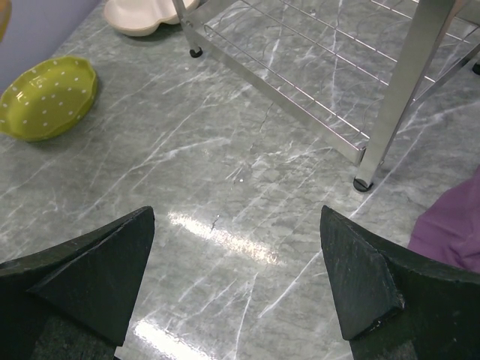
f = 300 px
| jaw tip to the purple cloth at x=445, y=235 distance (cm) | 28.3 |
